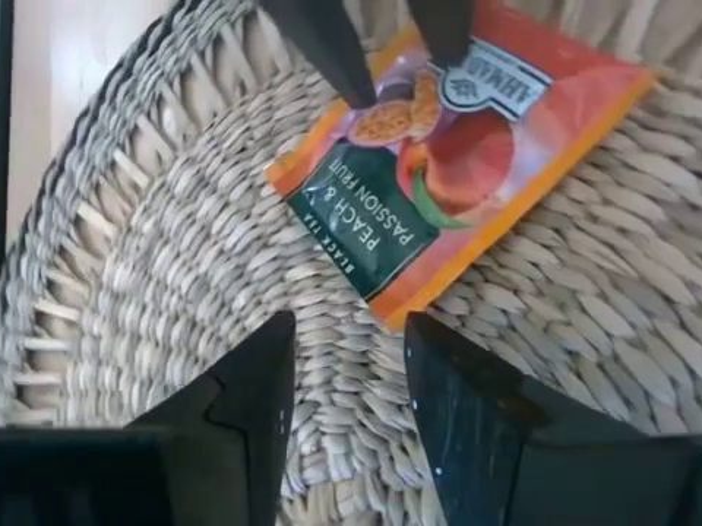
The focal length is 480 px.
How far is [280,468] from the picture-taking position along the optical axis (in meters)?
0.084

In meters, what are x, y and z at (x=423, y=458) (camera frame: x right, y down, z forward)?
(0.016, 0.045, 0.111)

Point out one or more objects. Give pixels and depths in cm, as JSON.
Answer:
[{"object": "sachet", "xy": [457, 146], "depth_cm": 12.0}]

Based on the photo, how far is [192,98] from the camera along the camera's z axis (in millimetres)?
173

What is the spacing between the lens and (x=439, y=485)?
0.304ft

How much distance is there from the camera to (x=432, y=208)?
12.0 centimetres

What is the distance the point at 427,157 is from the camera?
12.3 centimetres

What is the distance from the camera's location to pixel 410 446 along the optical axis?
0.112 metres

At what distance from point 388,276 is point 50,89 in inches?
9.02

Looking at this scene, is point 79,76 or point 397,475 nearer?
point 397,475

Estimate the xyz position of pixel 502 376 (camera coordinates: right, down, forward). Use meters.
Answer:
(0.024, 0.018, 0.077)

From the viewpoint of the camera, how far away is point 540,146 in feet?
0.364

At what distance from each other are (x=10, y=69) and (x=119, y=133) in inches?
5.88

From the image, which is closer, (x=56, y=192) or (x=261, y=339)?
(x=261, y=339)

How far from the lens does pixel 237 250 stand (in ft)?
0.490

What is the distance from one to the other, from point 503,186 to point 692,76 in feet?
0.133

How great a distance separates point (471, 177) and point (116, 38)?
0.193 metres

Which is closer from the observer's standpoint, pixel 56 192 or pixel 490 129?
pixel 490 129
